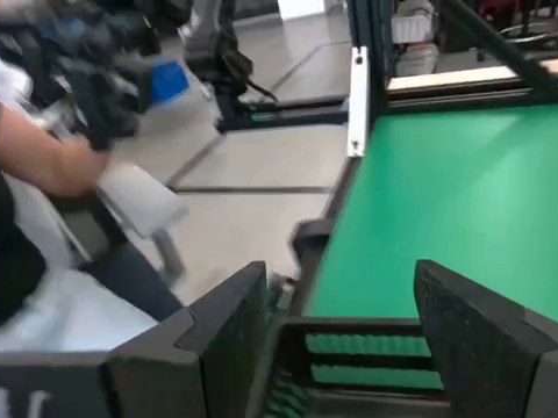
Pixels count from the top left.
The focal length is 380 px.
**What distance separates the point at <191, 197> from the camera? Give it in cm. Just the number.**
208.5

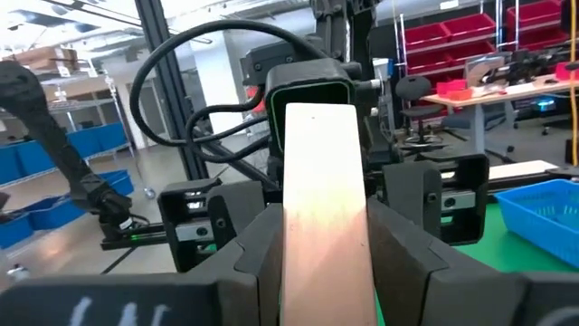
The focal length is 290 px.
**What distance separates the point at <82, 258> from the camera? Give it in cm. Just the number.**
231.2

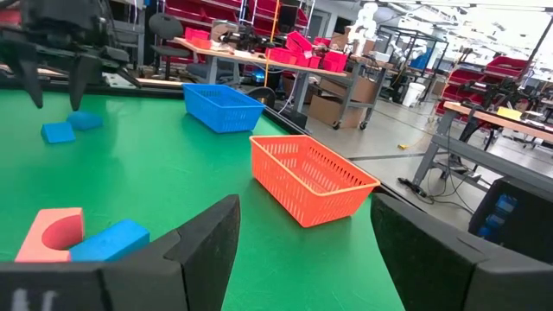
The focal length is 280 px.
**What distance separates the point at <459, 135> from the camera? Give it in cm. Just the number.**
250.0

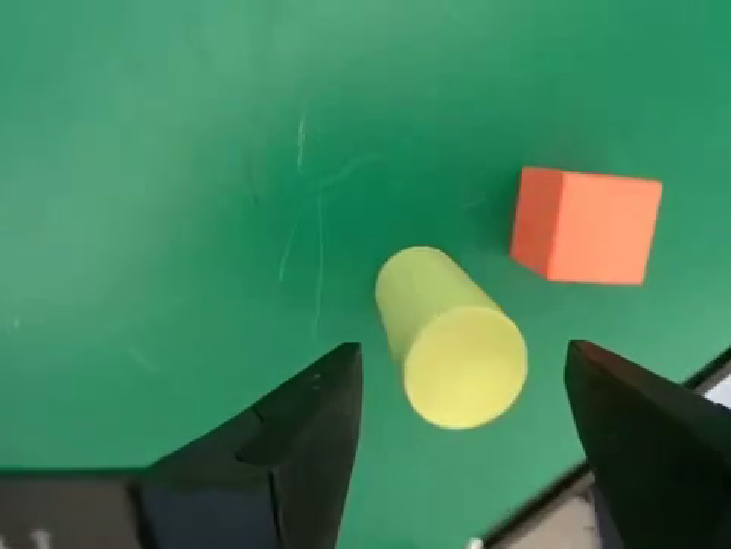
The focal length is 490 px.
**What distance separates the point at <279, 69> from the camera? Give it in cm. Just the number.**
14.1

